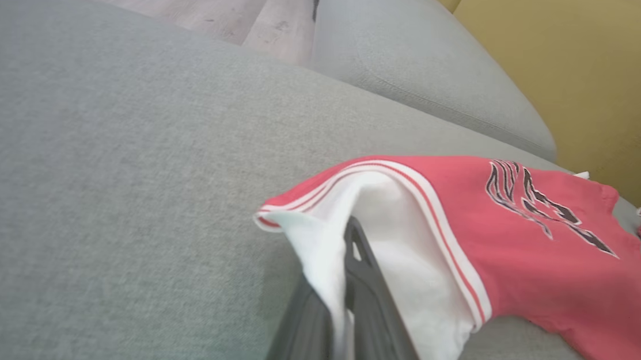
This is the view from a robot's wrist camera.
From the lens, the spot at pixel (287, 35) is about 1340 mm away.
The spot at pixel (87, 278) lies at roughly 122 mm from the camera.
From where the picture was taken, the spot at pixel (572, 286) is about 165 mm away.
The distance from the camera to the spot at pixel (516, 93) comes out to 678 mm.
